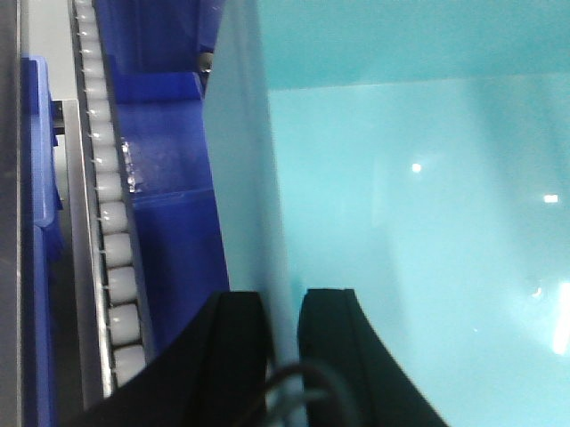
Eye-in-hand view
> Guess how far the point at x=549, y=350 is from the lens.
23.2 centimetres.
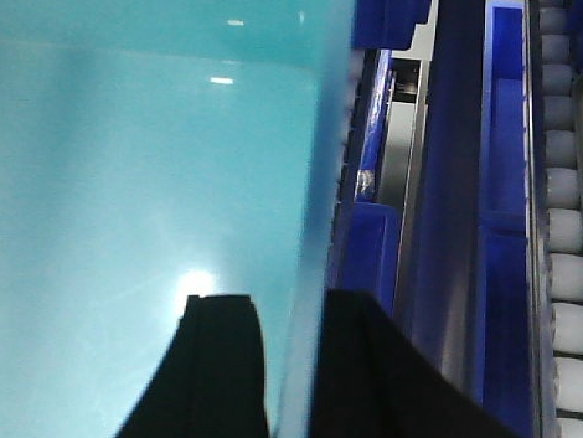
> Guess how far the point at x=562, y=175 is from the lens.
46.2 centimetres.
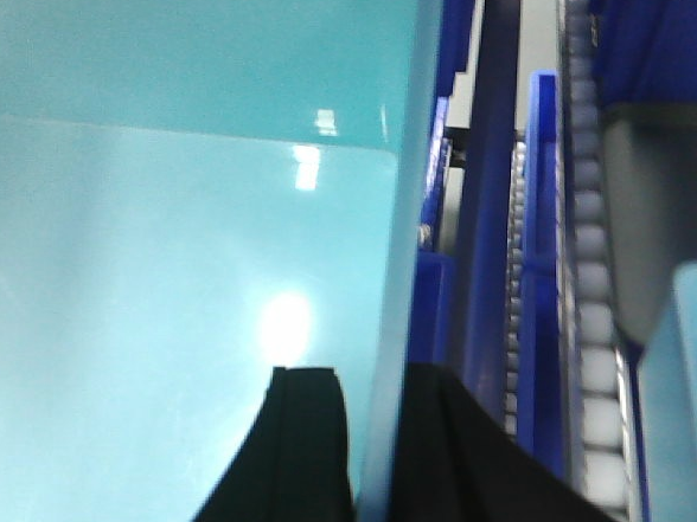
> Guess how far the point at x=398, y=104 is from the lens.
25.8 centimetres.
